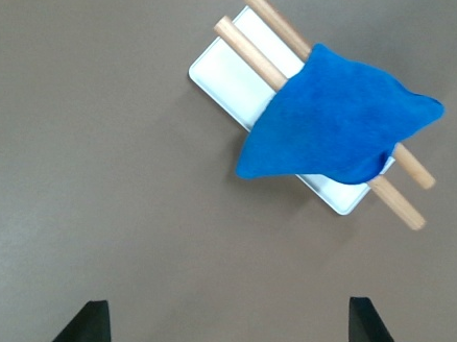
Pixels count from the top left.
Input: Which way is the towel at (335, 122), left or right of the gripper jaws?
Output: For the towel at (335, 122), it's right.
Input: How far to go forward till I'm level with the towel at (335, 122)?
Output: 156 mm in the pointing direction.
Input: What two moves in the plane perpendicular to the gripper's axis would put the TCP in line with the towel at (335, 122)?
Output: Move 71 mm to the right and 73 mm up.
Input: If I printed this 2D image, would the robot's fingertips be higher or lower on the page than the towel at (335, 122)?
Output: In the 2D image, the robot's fingertips appear lower than the towel at (335, 122).
